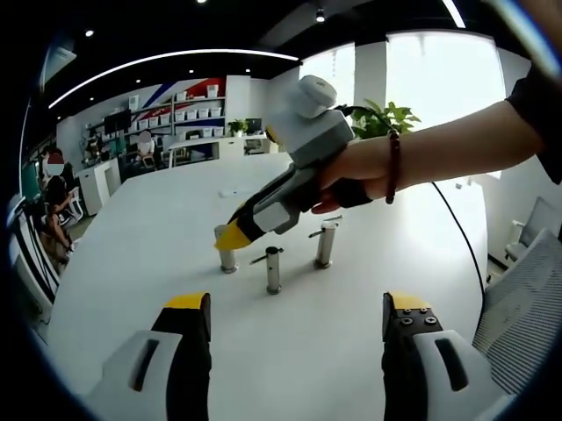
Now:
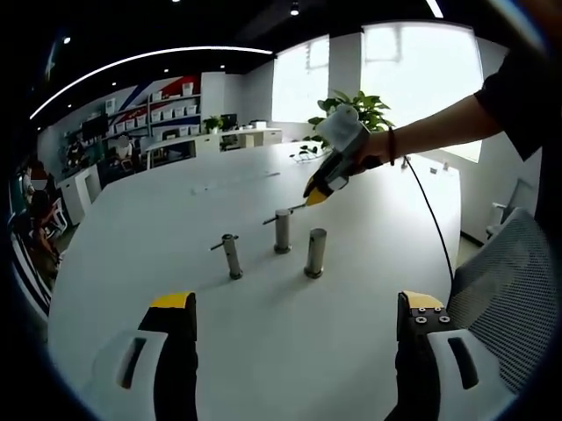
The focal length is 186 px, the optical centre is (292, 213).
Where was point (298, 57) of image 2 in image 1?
[323, 64]
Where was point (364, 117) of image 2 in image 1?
[395, 128]
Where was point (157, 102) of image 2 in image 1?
[182, 102]
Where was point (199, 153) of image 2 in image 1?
[223, 155]
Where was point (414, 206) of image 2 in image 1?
[444, 224]
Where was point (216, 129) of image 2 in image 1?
[240, 132]
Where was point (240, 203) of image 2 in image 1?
hidden
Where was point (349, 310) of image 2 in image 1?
hidden
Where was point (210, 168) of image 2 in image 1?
[234, 171]
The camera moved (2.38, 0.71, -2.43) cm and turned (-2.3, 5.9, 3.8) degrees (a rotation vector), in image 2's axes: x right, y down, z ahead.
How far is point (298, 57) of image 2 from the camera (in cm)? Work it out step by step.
In image 1: (323, 64)
Lens distortion: too large to triangulate
Estimated depth: about 291.1 cm
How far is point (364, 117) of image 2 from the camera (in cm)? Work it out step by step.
In image 1: (395, 128)
Lens distortion: too large to triangulate
Estimated depth: about 72.8 cm
